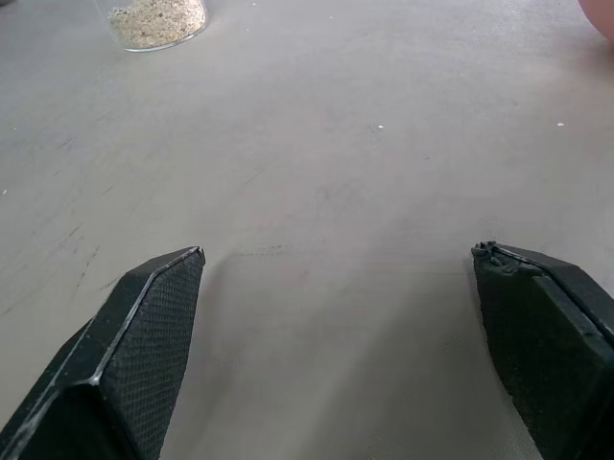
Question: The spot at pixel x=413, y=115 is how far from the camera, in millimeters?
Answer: Roughly 149 mm from the viewpoint.

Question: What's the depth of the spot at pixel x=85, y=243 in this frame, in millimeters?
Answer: 132 mm.

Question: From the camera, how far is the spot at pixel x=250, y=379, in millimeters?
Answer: Somewhere near 92 mm.

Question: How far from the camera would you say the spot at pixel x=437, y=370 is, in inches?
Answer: About 3.5 in.

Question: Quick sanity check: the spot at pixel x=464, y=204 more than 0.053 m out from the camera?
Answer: yes

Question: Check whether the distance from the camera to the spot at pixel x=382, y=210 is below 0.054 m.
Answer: no

